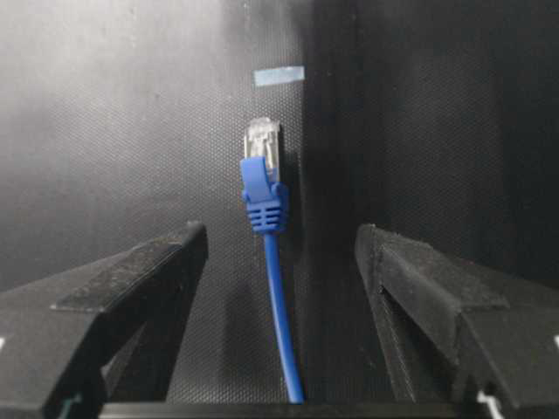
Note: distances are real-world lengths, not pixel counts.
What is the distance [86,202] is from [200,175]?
41mm

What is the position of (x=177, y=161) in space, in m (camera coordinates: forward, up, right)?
(0.195, 0.019, -0.034)

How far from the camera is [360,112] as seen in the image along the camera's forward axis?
0.613 ft

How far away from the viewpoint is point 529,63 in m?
0.18

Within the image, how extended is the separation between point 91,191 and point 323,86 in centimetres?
8.8

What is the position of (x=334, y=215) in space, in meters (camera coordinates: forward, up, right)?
(0.182, 0.001, 0.019)

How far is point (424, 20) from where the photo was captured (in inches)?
7.46

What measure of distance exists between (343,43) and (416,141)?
0.04 meters

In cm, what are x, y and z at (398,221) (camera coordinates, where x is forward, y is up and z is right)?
(17.8, -0.1, 3.9)

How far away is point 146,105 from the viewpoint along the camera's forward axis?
0.20m

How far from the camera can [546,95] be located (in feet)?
0.59

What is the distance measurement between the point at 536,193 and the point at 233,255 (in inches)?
3.80

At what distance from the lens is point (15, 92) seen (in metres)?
0.21

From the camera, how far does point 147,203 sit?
7.62 inches

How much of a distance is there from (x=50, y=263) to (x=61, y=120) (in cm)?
5.2

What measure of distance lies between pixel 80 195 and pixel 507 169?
14.2 centimetres

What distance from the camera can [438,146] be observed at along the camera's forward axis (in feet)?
0.59

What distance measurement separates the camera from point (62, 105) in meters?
0.21
